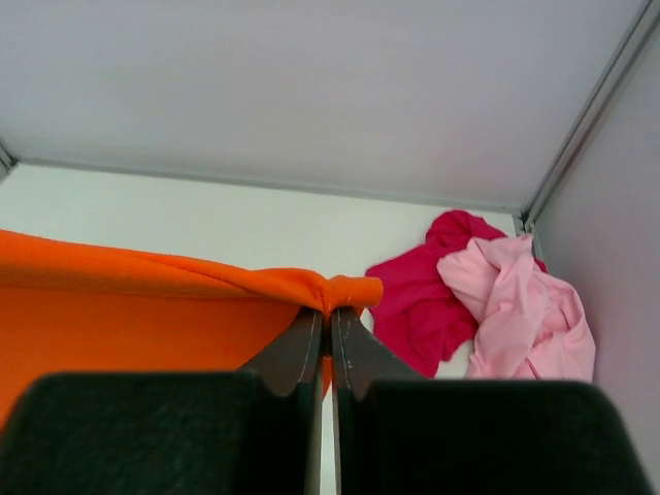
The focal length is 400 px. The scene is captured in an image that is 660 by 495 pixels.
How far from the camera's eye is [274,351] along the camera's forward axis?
0.298 ft

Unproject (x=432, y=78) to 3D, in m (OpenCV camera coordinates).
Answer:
(0.164, -0.283, 0.650)

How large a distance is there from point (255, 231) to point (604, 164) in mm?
602

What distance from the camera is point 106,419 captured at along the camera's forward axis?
3.2cm

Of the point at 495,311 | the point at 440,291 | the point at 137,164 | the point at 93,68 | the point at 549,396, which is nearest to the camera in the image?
the point at 549,396

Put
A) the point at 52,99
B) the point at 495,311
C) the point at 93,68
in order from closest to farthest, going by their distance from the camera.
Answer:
the point at 495,311, the point at 93,68, the point at 52,99

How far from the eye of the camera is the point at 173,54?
674mm

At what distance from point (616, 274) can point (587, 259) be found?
79 millimetres

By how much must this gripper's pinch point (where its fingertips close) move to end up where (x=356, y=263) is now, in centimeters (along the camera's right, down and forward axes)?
(4.7, 0.2, 59.0)

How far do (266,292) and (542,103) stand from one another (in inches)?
27.32

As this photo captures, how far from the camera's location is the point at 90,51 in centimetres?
69.0

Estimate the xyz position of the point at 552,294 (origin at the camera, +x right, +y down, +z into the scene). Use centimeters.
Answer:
(33.2, 6.2, 60.0)

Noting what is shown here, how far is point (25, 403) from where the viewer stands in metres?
0.034

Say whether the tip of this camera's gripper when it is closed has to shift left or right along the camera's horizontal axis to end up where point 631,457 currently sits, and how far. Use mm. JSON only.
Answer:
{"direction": "right", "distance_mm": 25}

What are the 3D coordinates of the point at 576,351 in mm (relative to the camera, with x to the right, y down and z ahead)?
(350, 140, 568)

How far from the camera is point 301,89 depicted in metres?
0.696

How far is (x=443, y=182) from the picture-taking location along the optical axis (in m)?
0.816

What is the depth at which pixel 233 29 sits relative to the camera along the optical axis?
62.9 cm

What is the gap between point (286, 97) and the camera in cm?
71.2

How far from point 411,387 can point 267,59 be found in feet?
2.353

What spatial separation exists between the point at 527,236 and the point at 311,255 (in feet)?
1.227

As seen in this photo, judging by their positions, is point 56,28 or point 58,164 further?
point 58,164

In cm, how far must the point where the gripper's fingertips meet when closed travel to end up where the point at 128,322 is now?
8.3

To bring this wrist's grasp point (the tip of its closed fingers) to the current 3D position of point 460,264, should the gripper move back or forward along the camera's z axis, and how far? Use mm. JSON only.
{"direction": "forward", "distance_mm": 467}

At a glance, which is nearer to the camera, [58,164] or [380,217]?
[380,217]

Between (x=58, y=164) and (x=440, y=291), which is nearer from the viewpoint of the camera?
(x=440, y=291)

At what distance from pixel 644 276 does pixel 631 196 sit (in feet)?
0.379
